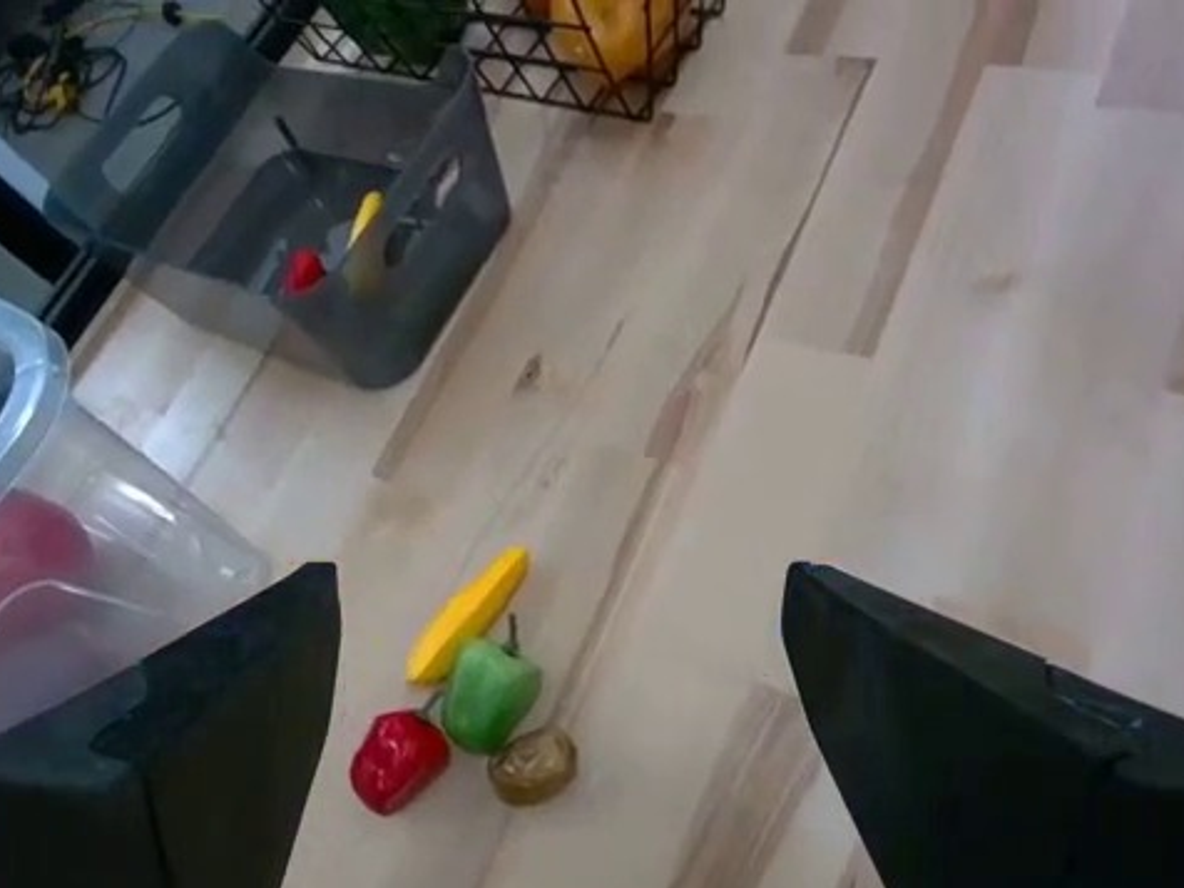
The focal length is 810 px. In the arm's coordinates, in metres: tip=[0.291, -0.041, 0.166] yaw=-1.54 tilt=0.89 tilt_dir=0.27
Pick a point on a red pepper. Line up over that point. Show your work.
Red pepper: pixel (404, 754)
Spot straight below the gripper: (681, 770)
Error right in the picture ~ -0.089 m
Error up in the picture ~ 0.006 m
Picture right, in the arm's axes = (cos(yaw), sin(yaw)) = (cos(-1.54), sin(-1.54)) = (0.031, -1.000)
Picture up, in the arm's axes = (-sin(yaw), cos(yaw)) = (1.000, 0.031)
Move = error right * picture right + error up * picture up = -0.089 * (0.031, -1.000) + 0.006 * (1.000, 0.031) = (0.003, 0.089) m
Target = tip + move = (0.291, -0.041) + (0.003, 0.089) = (0.294, 0.048) m
Length of the move = sqrt(0.003**2 + 0.089**2) = 0.089 m
Lined up already (within 0.02 m)? 0.089 >= 0.02, so no
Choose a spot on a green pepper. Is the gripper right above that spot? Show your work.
Green pepper: pixel (493, 687)
Spot straight below the gripper: (681, 770)
Error right in the picture ~ -0.056 m
Error up in the picture ~ 0.025 m
Picture right, in the arm's axes = (cos(yaw), sin(yaw)) = (cos(-1.54), sin(-1.54)) = (0.031, -1.000)
Picture up, in the arm's axes = (-sin(yaw), cos(yaw)) = (1.000, 0.031)
Move = error right * picture right + error up * picture up = -0.056 * (0.031, -1.000) + 0.025 * (1.000, 0.031) = (0.023, 0.057) m
Target = tip + move = (0.291, -0.041) + (0.023, 0.057) = (0.314, 0.016) m
Length of the move = sqrt(0.023**2 + 0.057**2) = 0.061 m
Lined up (within 0.02 m)? 0.061 >= 0.02, so no
